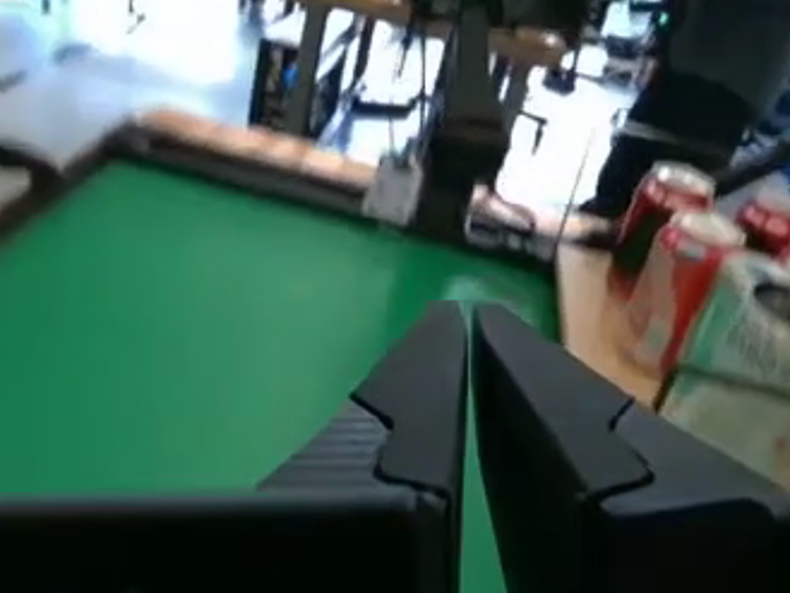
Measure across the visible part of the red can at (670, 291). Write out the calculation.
Actual span: about 12.8 cm
Edge pixels: (632, 357), (716, 214)
Span in pixels = sqrt((716 - 632)^2 + (357 - 214)^2) = 166 px
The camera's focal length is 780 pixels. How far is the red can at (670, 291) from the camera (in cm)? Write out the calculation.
Distance from the camera = focal length * actual span / span in pixels = 780 * 12.8 / 166 = 60.1 cm
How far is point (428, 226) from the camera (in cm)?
83.9
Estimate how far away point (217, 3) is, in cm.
420.9
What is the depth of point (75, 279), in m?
0.64
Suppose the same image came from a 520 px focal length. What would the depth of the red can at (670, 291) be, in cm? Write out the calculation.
Distance from the camera = focal length * actual span / span in pixels = 520 * 12.8 / 166 = 40.1 cm
